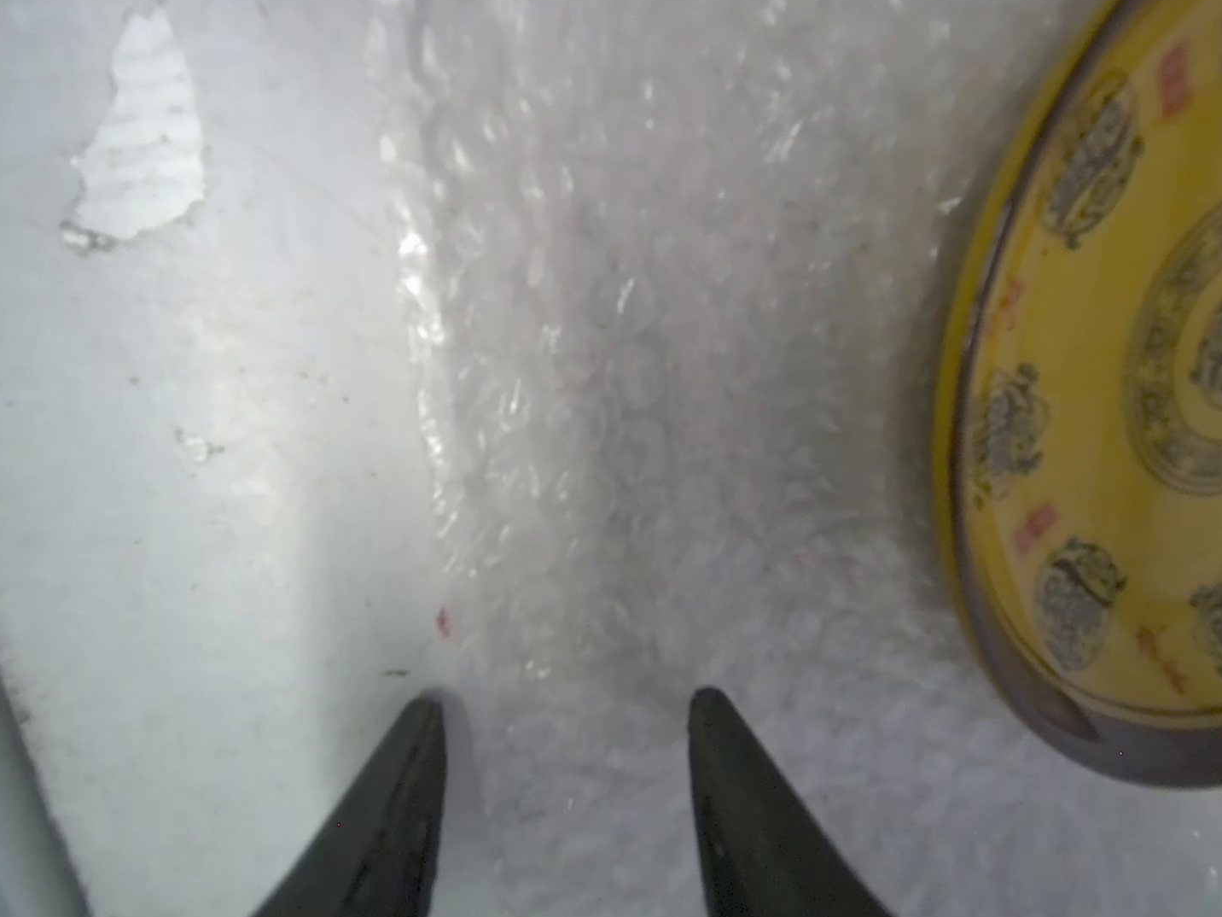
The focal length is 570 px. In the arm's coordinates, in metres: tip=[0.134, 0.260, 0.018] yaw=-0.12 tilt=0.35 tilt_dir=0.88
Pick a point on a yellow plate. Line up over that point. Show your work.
Yellow plate: pixel (1163, 434)
Where the gripper would land: (553, 699)
Gap right in the image ≈ 0.116 m
Gap up in the image ≈ 0.044 m
Image right, in the arm's axes = (cos(yaw), sin(yaw)) = (cos(-0.12), sin(-0.12)) = (0.993, -0.120)
Image up, in the arm's axes = (-sin(yaw), cos(yaw)) = (0.120, 0.993)
Move = gap right × image right + gap up × image up = 0.116 × (0.993, -0.120) + 0.044 × (0.120, 0.993) = (0.120, 0.030) m
Target = tip + move = (0.134, 0.260) + (0.120, 0.030) = (0.254, 0.290) m
Distance to move = √(0.120² + 0.030²) = 0.124 m
Already lined up (within 0.02 m)? 0.124 ≥ 0.02, so no
